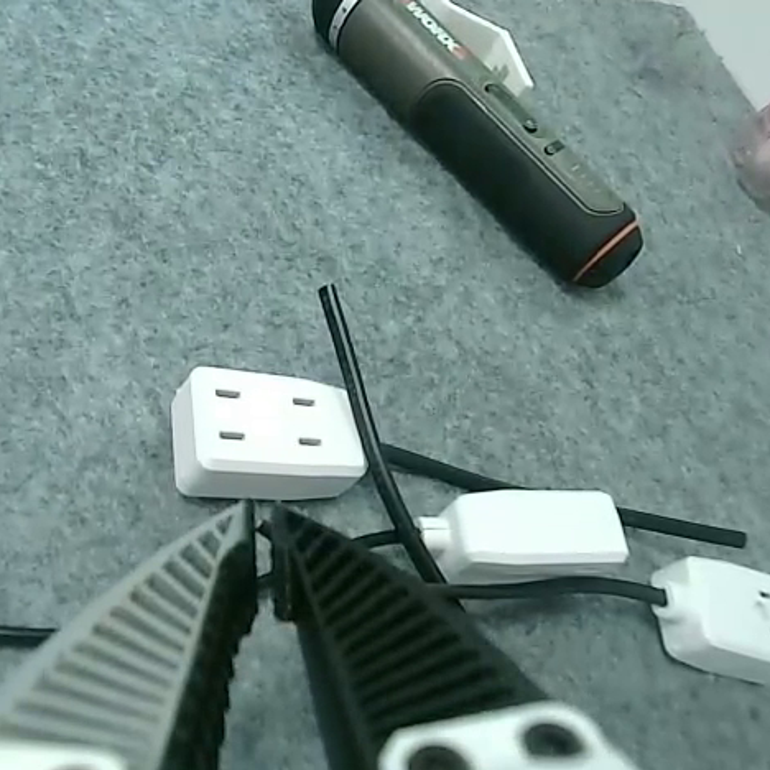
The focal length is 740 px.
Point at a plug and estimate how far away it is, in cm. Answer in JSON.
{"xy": [734, 621], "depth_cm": 21.1}
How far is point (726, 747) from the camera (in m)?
0.213
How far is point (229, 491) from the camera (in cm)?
18.7
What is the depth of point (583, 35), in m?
0.422
